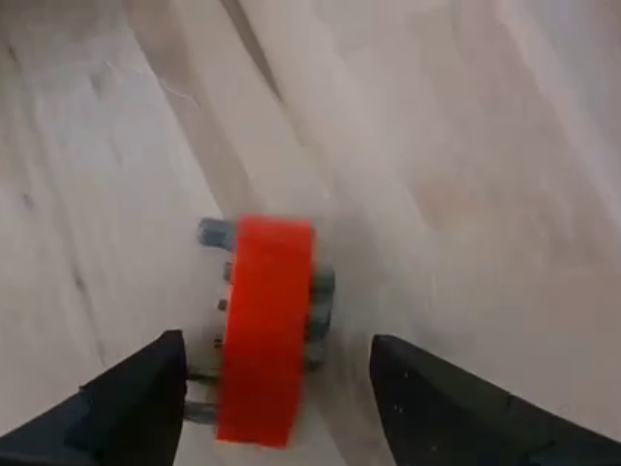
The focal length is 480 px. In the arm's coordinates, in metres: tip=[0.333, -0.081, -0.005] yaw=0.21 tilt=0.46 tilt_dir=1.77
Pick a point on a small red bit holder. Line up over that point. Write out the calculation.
Small red bit holder: pixel (265, 330)
Spot straight below the gripper: (286, 355)
Gap right in the picture ≈ -0.005 m
Gap up in the picture ≈ 0.006 m
Picture right, in the arm's axes = (cos(yaw), sin(yaw)) = (cos(0.21), sin(0.21)) = (0.978, 0.208)
Picture up, in the arm's axes = (-sin(yaw), cos(yaw)) = (-0.208, 0.978)
Move = gap right * picture right + gap up * picture up = -0.005 * (0.978, 0.208) + 0.006 * (-0.208, 0.978) = (-0.006, 0.005) m
New position = tip + move = (0.333, -0.081) + (-0.006, 0.005) = (0.327, -0.076) m
Length of the move = sqrt((-0.006)^2 + 0.005^2) = 0.008 m
Already lined up (within 0.02 m)? 0.008 < 0.02, so yes
